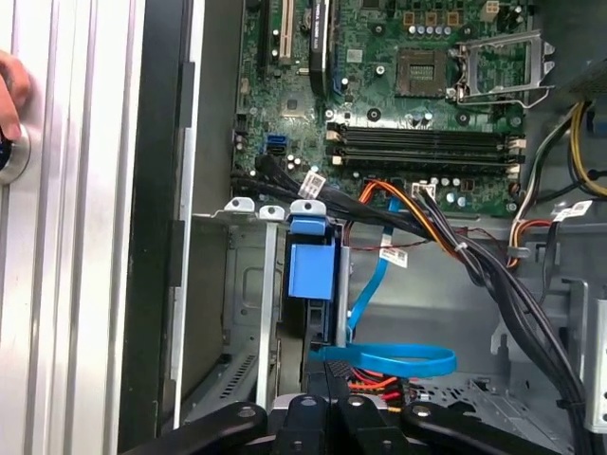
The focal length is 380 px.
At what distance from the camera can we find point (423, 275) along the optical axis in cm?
33.6

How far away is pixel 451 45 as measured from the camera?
318 millimetres

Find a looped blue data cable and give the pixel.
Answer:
[389, 359]

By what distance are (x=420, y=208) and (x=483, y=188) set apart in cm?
7.6

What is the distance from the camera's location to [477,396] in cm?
30.6

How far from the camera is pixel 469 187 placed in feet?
1.022

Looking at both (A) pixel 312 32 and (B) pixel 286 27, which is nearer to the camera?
(A) pixel 312 32

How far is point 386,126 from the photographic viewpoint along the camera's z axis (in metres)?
0.322

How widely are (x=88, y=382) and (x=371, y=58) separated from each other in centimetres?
39.9

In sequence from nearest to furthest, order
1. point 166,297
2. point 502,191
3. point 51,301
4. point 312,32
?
point 166,297 < point 312,32 < point 502,191 < point 51,301

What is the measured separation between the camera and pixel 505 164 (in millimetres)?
284

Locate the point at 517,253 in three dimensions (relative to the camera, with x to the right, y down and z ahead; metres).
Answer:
(0.164, 0.017, 0.284)

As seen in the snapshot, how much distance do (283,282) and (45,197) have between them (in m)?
0.304

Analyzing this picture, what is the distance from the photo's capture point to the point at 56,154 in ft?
1.201

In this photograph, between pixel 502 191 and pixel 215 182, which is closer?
pixel 215 182

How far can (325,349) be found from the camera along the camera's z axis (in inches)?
7.26

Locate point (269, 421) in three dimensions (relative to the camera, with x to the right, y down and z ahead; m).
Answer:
(-0.009, 0.056, 0.110)

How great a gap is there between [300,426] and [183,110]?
0.146 meters
